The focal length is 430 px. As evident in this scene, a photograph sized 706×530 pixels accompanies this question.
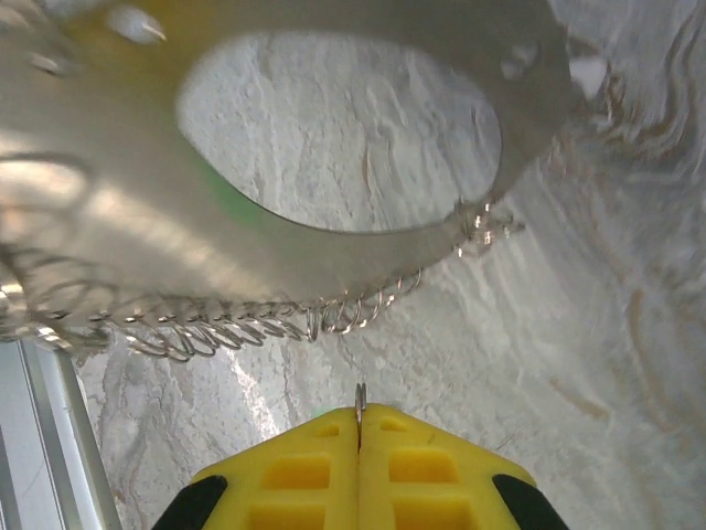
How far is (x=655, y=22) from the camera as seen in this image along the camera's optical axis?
201mm

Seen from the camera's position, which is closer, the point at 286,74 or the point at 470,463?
the point at 470,463

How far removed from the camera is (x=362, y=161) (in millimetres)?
215

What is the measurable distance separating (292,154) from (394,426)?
0.572 feet

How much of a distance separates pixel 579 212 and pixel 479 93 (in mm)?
76

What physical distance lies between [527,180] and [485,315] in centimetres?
6.4

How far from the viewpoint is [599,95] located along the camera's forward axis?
0.197 m

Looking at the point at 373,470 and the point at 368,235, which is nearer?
the point at 373,470

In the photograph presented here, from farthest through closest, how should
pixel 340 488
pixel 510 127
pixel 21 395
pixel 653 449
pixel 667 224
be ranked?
pixel 21 395 → pixel 510 127 → pixel 667 224 → pixel 653 449 → pixel 340 488

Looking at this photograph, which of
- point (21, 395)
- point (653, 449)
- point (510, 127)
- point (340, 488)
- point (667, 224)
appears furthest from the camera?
point (21, 395)

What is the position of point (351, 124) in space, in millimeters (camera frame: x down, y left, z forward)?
(-73, 2, 222)

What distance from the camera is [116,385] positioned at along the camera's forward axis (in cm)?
21.0

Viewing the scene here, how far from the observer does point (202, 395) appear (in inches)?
7.83

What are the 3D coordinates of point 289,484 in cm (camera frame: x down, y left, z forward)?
(3.7, 1.1, 7.3)

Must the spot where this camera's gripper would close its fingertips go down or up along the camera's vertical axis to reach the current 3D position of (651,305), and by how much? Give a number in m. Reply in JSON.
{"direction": "up", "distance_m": 0.020}

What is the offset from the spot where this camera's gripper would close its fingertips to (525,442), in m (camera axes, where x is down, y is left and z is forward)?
(0.033, -0.065, 0.071)

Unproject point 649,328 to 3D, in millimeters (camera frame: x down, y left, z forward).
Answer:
(25, -115, 166)

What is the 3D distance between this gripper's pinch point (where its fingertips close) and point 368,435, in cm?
1.8

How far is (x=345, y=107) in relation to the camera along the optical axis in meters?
0.226

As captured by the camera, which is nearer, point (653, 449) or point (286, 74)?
point (653, 449)

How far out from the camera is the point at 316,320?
0.643 ft

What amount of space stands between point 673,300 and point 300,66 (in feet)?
0.698

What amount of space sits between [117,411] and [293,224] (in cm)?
12.4

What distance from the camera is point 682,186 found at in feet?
0.583

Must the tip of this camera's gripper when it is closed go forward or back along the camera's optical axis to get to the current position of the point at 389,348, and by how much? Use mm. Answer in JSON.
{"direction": "forward", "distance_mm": 93}

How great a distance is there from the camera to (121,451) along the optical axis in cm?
20.0
